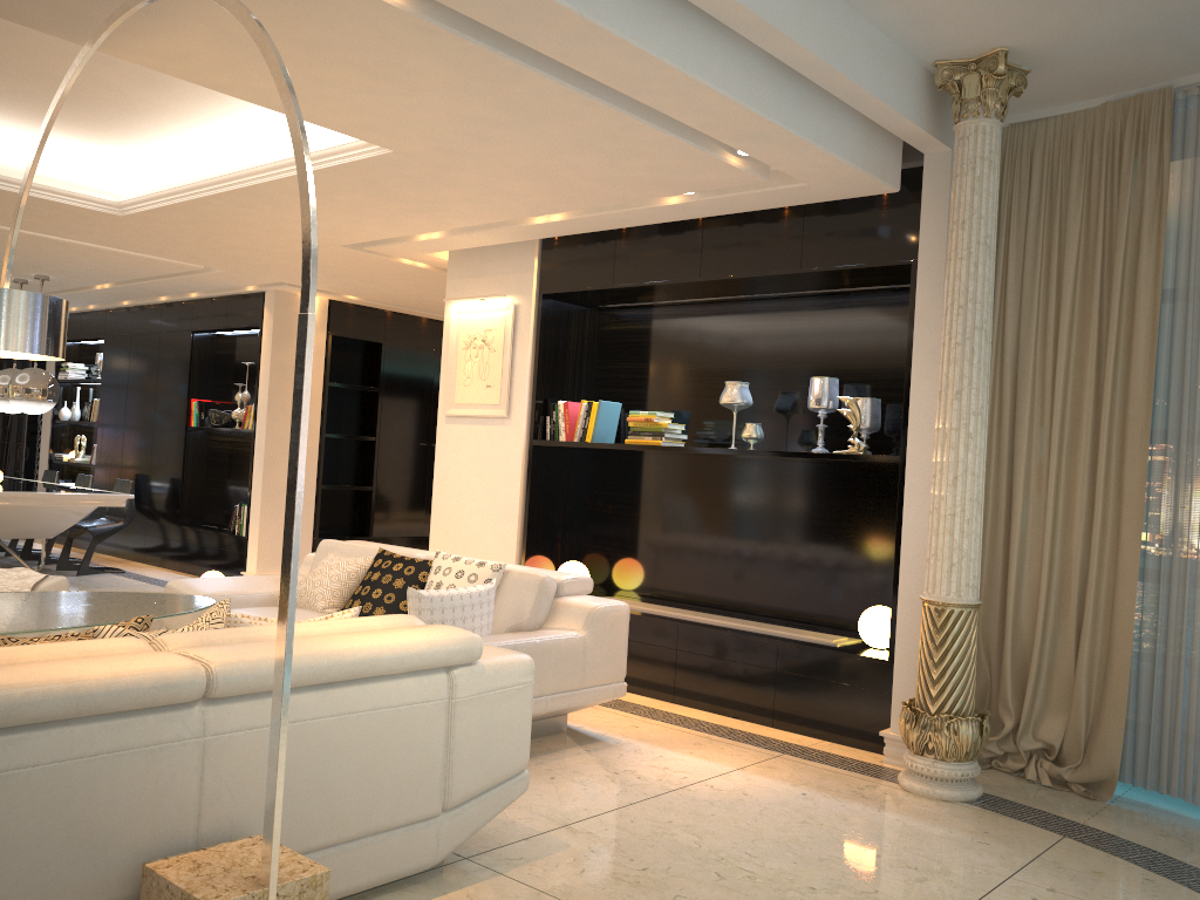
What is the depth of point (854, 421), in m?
5.138
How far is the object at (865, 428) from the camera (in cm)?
541.1
